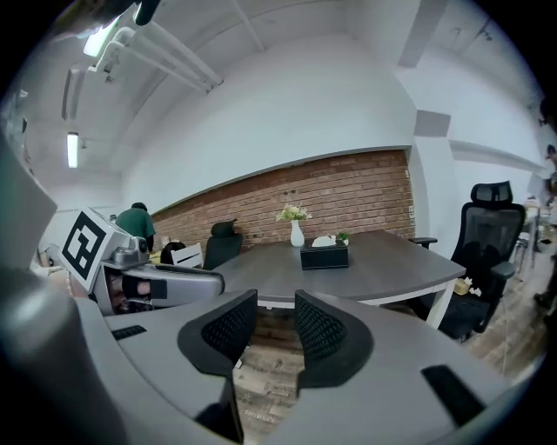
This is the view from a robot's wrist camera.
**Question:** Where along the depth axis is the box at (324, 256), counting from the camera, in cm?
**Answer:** ~53.6 centimeters

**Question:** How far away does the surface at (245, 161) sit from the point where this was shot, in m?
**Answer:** ~1.090 meters

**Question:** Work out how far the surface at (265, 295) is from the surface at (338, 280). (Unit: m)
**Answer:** ~0.270 meters

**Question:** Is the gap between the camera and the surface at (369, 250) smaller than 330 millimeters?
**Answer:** No

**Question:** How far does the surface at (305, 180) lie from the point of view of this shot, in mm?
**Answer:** ~1097 millimeters

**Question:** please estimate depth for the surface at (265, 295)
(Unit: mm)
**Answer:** ~430 millimeters

